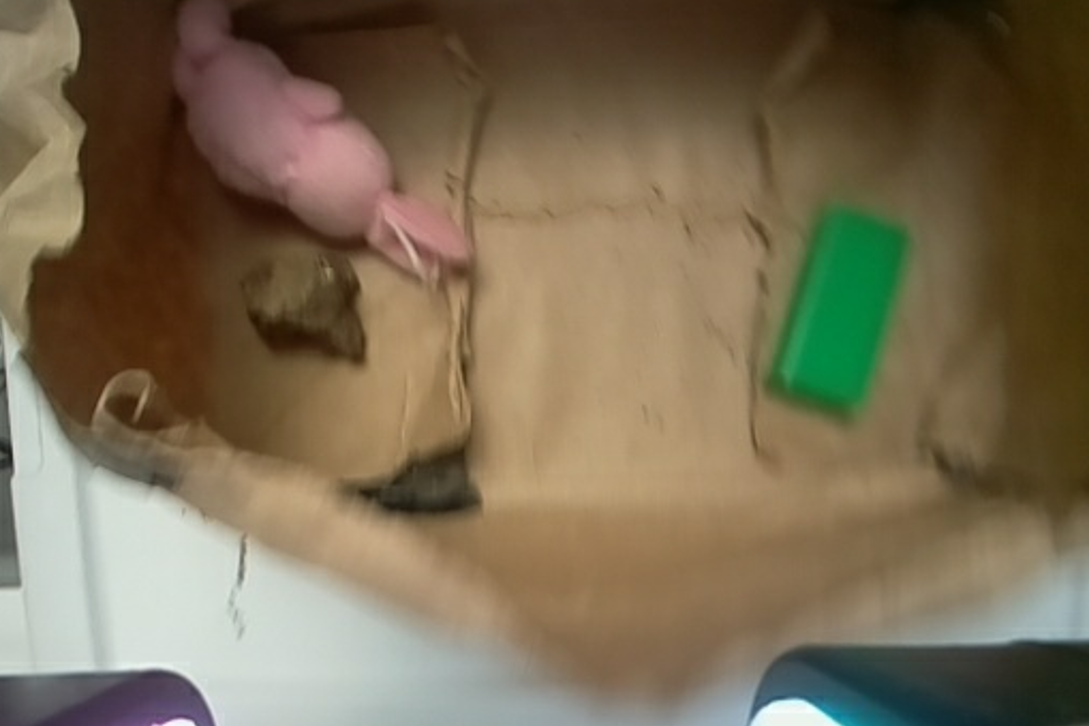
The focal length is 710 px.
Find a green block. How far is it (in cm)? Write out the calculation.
Location: (837, 309)
Opposite edges: (791, 295), (889, 326)
Apparent span = √((889 - 791)² + (326 - 295)²) = 103 px
True span ≈ 3.6 cm
Depth = focal length · true span / apparent span = 710 · 3.6 / 103 = 24.8 cm
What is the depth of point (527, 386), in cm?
25.7
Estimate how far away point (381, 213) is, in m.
0.241
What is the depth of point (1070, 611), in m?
0.244
